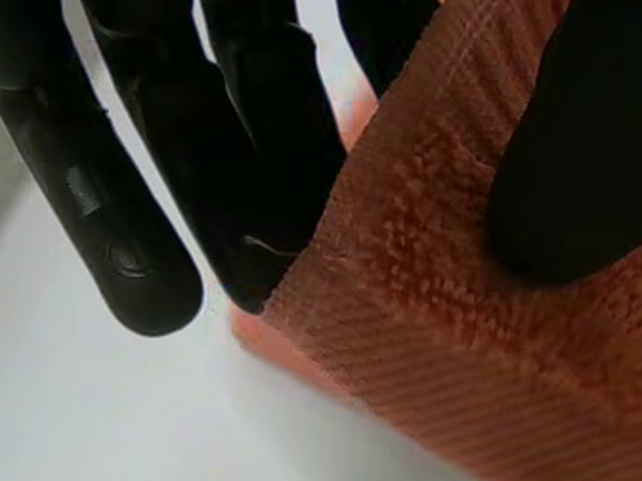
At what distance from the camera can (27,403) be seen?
400 millimetres

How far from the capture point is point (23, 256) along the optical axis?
51.2 cm

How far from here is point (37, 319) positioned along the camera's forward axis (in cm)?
44.3

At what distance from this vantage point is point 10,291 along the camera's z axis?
1.631ft

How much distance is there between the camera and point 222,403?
29.7 cm

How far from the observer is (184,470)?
0.963 ft

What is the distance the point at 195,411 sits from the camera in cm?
30.5
